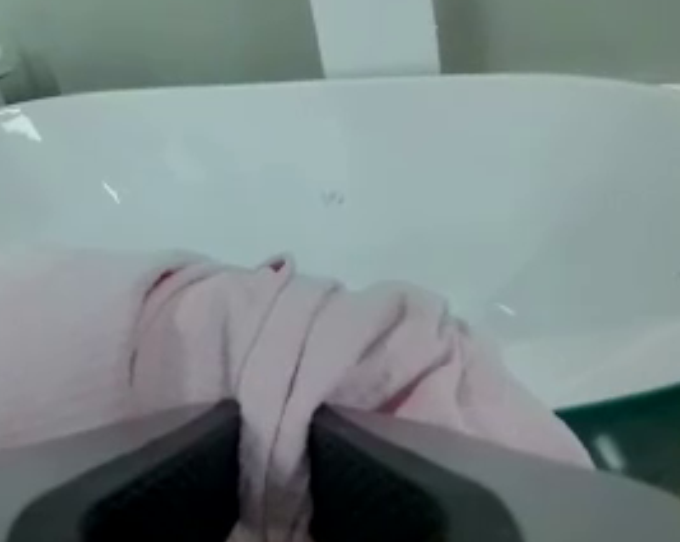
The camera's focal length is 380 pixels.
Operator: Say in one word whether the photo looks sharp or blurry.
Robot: Blurry
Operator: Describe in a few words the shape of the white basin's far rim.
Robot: Gently curved with rounded corners
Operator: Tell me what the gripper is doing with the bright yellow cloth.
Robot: The cloth is pale pink, not bright yellow, and the gripper is pinching it between its jaws.
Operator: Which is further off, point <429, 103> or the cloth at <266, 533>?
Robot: point <429, 103>
